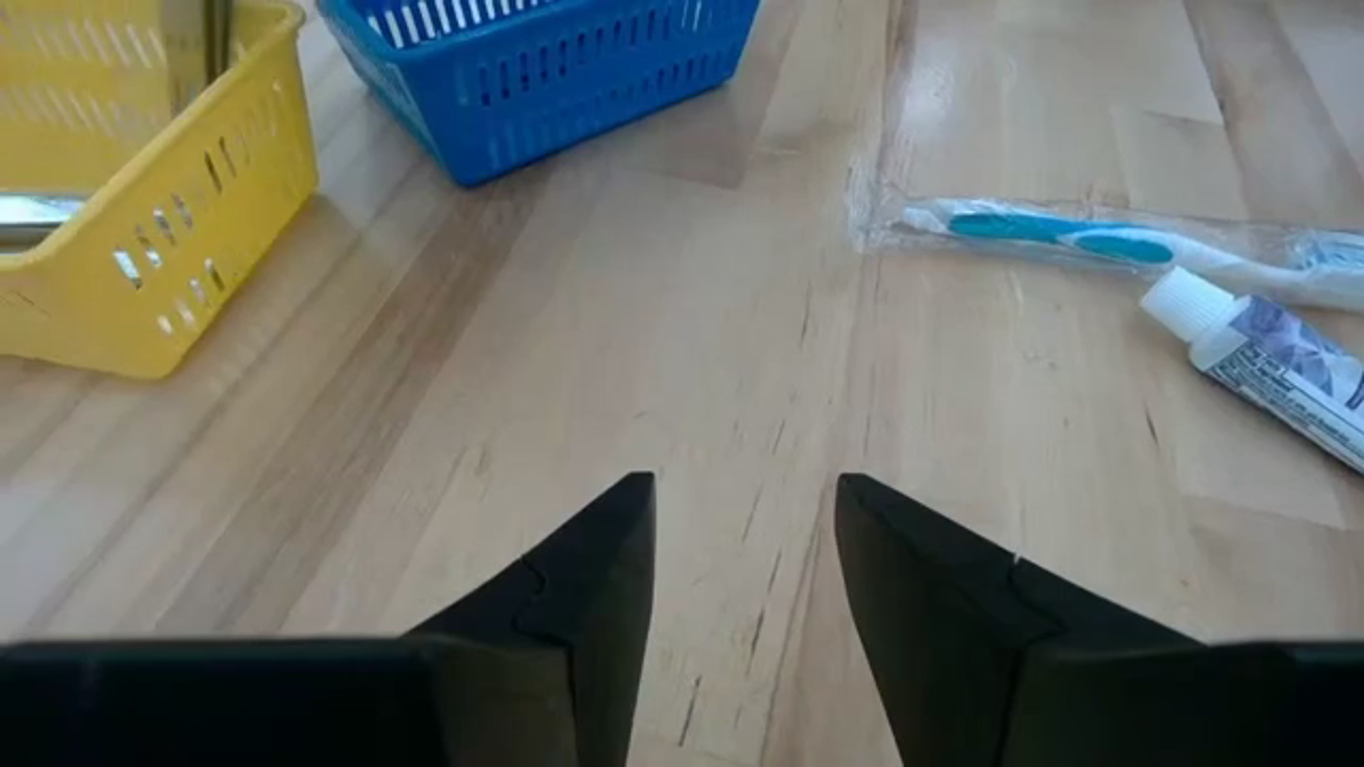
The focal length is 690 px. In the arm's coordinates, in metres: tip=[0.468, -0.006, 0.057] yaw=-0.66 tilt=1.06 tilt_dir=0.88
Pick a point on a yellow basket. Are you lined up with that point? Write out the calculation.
Yellow basket: pixel (116, 295)
Where the gripper would land if lowered straight down: (719, 645)
Gap right in the picture ≈ -0.147 m
Gap up in the picture ≈ 0.067 m
Picture right, in the arm's axes = (cos(yaw), sin(yaw)) = (cos(-0.66), sin(-0.66)) = (0.790, -0.613)
Picture up, in the arm's axes = (-sin(yaw), cos(yaw)) = (0.613, 0.790)
Move = gap right × picture right + gap up × picture up = -0.147 × (0.790, -0.613) + 0.067 × (0.613, 0.790) = (-0.075, 0.143) m
Target = tip + move = (0.468, -0.006) + (-0.075, 0.143) = (0.393, 0.137) m
Distance to move = √((-0.075)² + 0.143²) = 0.161 m
Lined up (within 0.02 m)? 0.161 ≥ 0.02, so no
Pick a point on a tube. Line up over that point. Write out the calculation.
Tube: pixel (1252, 341)
Where the gripper would land if lowered straight down: (719, 645)
Gap right in the picture ≈ 0.149 m
Gap up in the picture ≈ 0.077 m
Picture right, in the arm's axes = (cos(yaw), sin(yaw)) = (cos(-0.66), sin(-0.66)) = (0.790, -0.613)
Picture up, in the arm's axes = (-sin(yaw), cos(yaw)) = (0.613, 0.790)
Move = gap right × picture right + gap up × picture up = 0.149 × (0.790, -0.613) + 0.077 × (0.613, 0.790) = (0.165, -0.031) m
Target = tip + move = (0.468, -0.006) + (0.165, -0.031) = (0.633, -0.037) m
Distance to move = √(0.165² + (-0.031)²) = 0.168 m
Lined up to begin with (within 0.02 m)? 0.168 ≥ 0.02, so no
